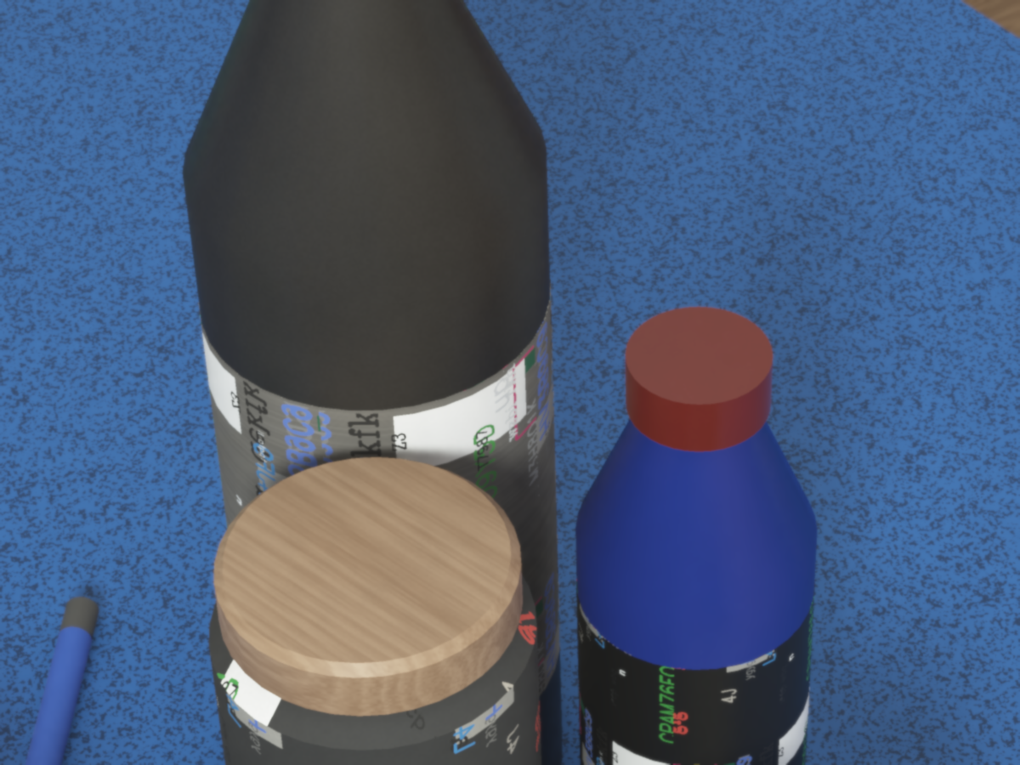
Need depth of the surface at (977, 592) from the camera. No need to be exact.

Approx. 32 inches.

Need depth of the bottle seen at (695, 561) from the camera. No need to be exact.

Approx. 25 inches.

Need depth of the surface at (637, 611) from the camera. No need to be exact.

Approx. 25 inches.

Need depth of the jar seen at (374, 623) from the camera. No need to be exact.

Approx. 24 inches.

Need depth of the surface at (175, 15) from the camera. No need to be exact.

Approx. 40 inches.

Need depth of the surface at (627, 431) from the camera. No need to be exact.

Approx. 25 inches.

